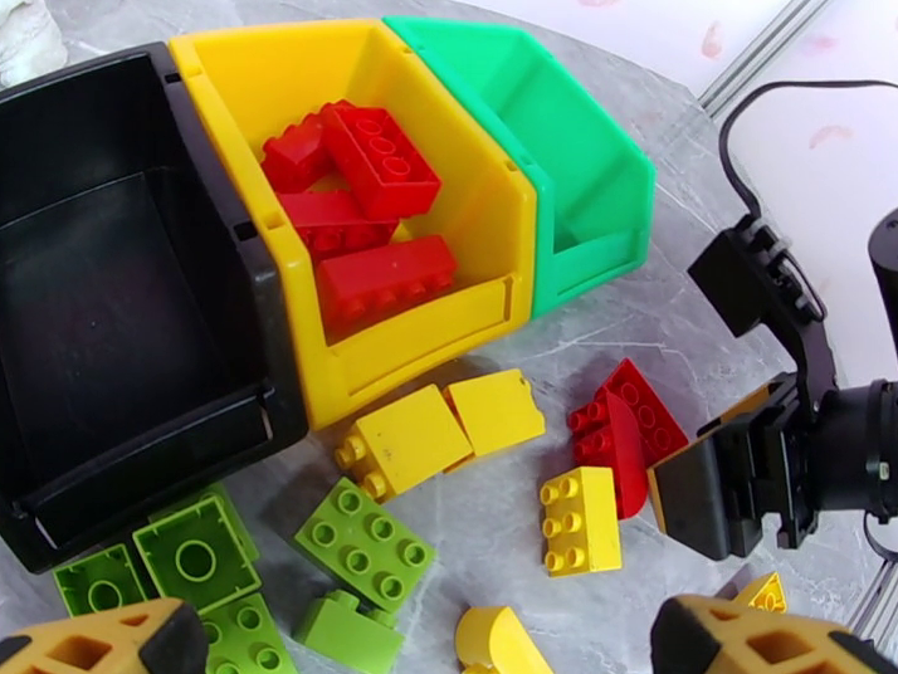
(1) Claim one: the yellow brick at 577,498 is bigger than the yellow bin at 255,79. Claim two: the yellow bin at 255,79 is bigger than the yellow brick at 577,498. Which claim is false, claim two or claim one?
Solution: Claim one
(2) Which image direction, right or left, takes a centred tool toward the black bin at 120,352?
Solution: Left
(3) Does the yellow brick at 577,498 need a smaller clear spot on the shelf than the yellow bin at 255,79 before the robot sets it down?
Solution: Yes
(4) To push the yellow brick at 577,498 toward the yellow lego at 399,445, which side of the yellow brick at 577,498 does my hand go on, right or left, from the camera's view?
Solution: Right
(5) If this photo were printed as a transparency, would the black bin at 120,352 appear on the right or left when viewed face-up?
Solution: Left
(6) Suppose a caption reads 'the yellow lego at 399,445 appears on the right side of the yellow brick at 577,498'. Is the caption in error?
Solution: Yes
